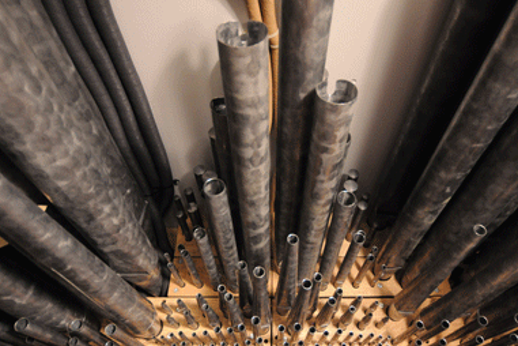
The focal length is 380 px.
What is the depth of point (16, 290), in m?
0.84
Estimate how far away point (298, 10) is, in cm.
68.8
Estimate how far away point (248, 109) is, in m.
0.70
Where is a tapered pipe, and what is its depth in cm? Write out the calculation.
Position in the image: (249, 130)
Edges: (238, 23), (257, 263)
Size in pixels = sqrt((257 - 238)^2 + (263 - 23)^2) = 241 px
Real size ≈ 45.8 cm
Distance from the camera = focal length * real size / size in pixels = 380 * 45.8 / 241 = 72.2 cm
